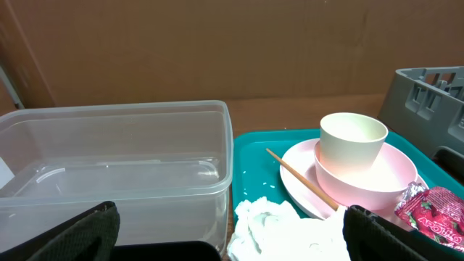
Does the pink plate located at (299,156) lie on the left-hand or right-hand side of the gripper? Answer: Right.
How far do the fingertips need to slide left or right to match up with the pink bowl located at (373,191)? Answer: 15.2 centimeters to the right.
Please say if the red wrapper is on the left or right of the tool. Answer: Right.
how far do the fingers have to go forward to get to the pink plate Answer: 24.8 centimeters.
gripper pushed 30 centimeters where it points... still short of the pink bowl? Yes or no? Answer: No.
